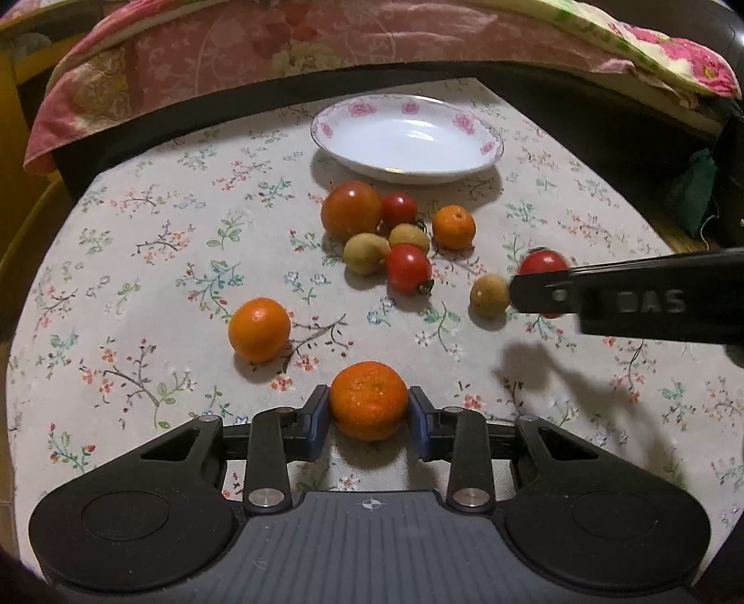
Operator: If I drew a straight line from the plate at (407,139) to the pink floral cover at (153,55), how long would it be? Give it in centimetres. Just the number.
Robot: 33.6
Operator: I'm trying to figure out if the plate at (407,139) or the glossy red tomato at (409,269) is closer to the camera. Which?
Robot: glossy red tomato
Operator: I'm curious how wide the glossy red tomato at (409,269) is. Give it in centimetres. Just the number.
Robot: 2.7
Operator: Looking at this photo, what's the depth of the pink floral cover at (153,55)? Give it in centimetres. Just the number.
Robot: 26.9
